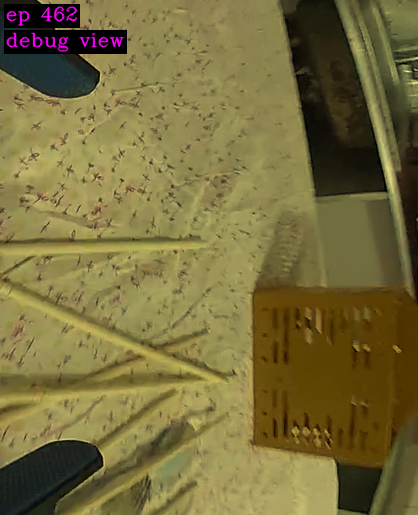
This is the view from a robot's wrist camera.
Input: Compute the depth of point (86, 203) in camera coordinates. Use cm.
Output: 22.3
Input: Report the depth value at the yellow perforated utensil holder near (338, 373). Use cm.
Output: 32.9
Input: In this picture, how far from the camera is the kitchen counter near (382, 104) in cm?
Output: 84.0
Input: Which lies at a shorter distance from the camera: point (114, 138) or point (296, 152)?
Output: point (114, 138)
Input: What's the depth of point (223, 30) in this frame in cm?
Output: 33.8
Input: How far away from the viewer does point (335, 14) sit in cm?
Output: 82.5
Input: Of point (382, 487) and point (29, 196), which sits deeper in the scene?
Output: point (382, 487)
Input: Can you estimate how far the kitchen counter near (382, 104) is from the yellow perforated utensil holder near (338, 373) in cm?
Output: 73.2
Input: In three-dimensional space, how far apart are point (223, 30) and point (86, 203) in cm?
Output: 22.4
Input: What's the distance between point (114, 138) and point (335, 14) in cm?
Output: 84.3
